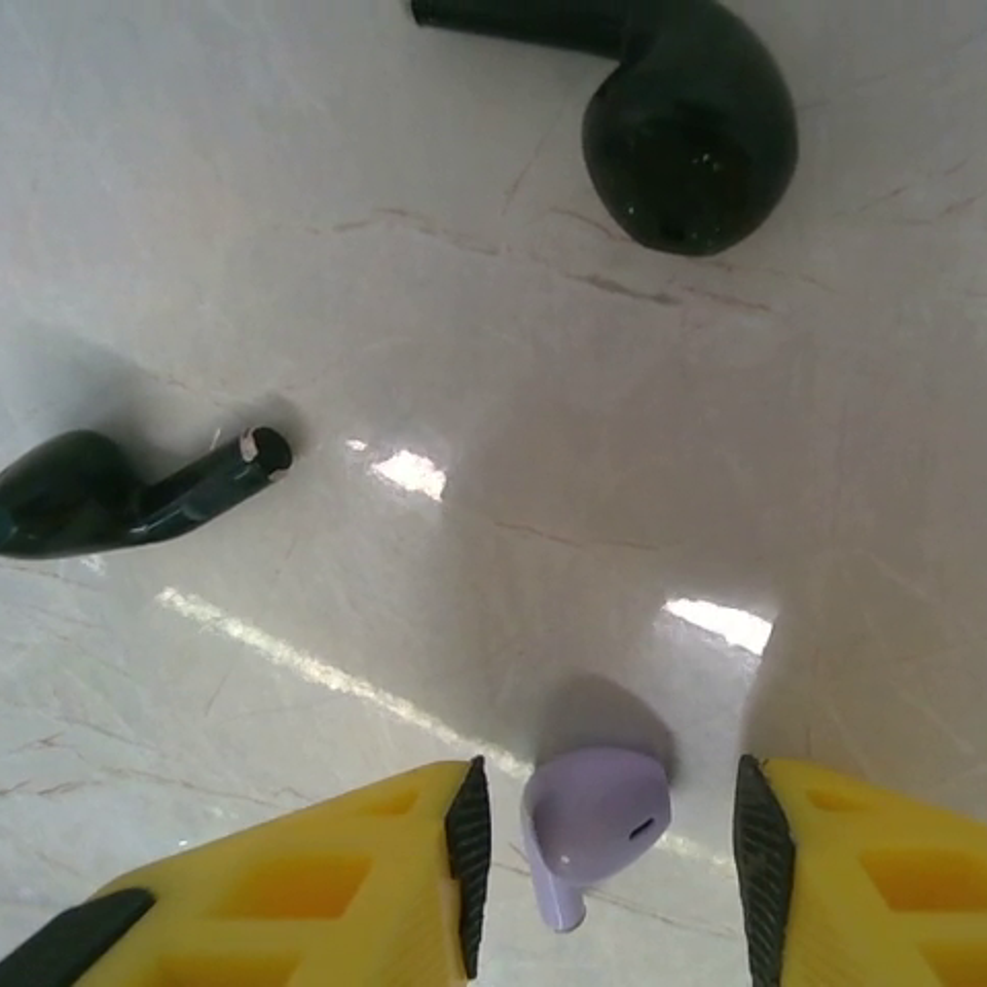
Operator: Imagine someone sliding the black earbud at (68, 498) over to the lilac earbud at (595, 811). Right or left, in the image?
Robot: Right
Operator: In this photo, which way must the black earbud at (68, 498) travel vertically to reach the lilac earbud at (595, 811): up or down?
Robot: Down
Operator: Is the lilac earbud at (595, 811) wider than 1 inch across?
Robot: No
